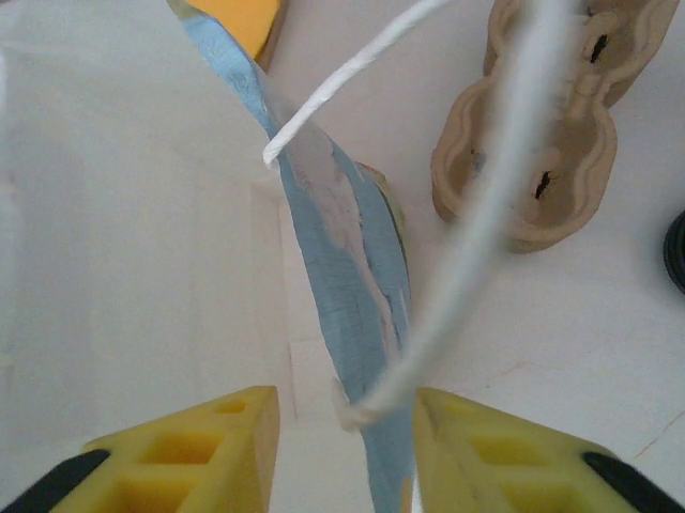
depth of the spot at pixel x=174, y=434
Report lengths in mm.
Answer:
71
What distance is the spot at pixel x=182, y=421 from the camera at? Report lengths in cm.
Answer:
7
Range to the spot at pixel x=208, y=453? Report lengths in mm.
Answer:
72
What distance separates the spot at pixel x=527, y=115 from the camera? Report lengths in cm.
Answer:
29
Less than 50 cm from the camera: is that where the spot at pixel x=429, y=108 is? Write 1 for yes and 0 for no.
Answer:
1
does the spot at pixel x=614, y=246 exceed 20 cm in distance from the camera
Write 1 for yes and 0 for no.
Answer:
1
